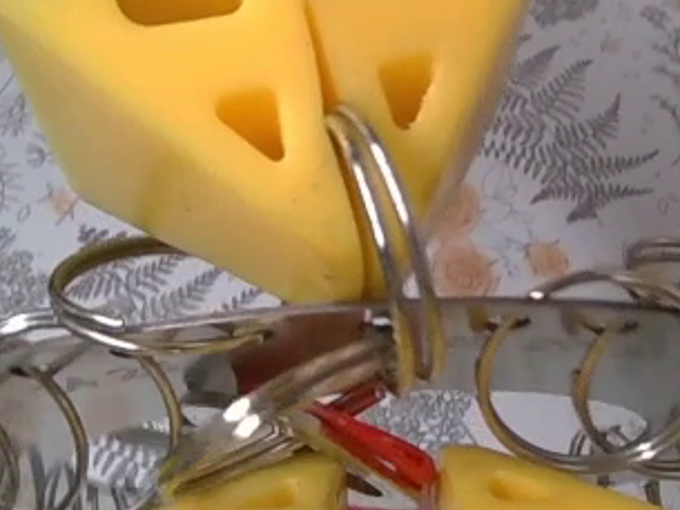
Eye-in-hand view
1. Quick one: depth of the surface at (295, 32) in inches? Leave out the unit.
3
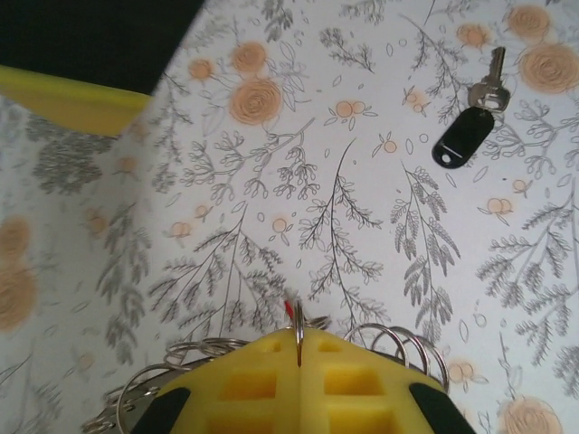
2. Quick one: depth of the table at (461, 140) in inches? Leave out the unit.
9
